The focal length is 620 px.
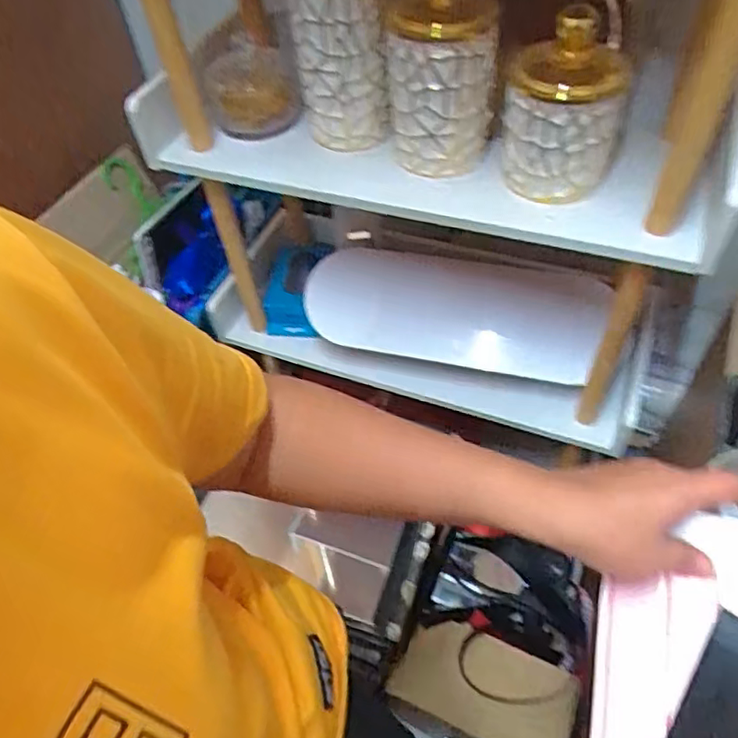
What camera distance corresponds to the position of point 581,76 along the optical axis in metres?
0.549

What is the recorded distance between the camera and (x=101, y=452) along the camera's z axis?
0.212 meters

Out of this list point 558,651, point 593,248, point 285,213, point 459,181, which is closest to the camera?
point 593,248

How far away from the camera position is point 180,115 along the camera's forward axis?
2.350 ft

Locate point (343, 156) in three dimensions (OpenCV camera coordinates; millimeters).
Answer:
(-30, -250, 723)

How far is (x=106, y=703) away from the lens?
0.657 ft

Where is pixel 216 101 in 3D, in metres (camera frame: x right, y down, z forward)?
(-0.184, -0.322, 0.741)

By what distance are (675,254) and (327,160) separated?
1.299ft

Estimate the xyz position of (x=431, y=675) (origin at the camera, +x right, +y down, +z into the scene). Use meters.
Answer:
(0.084, 0.408, 0.820)

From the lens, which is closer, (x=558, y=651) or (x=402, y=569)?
(x=402, y=569)

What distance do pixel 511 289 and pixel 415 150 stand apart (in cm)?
29.7

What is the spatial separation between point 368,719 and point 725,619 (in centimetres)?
32.4

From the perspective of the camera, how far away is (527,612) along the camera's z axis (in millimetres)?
930

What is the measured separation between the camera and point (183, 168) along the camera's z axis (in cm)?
73.8

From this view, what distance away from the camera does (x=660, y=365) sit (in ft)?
3.333

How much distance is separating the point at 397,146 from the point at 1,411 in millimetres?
585

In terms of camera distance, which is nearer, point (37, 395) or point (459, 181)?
point (37, 395)

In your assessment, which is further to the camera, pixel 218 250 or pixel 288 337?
pixel 218 250

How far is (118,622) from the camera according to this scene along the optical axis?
0.209 m

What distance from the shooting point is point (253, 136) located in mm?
756

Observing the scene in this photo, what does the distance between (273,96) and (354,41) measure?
0.451 ft

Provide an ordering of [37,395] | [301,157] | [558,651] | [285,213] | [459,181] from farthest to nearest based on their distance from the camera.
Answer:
[285,213], [558,651], [301,157], [459,181], [37,395]

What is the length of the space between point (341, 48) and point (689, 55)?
13.51 inches
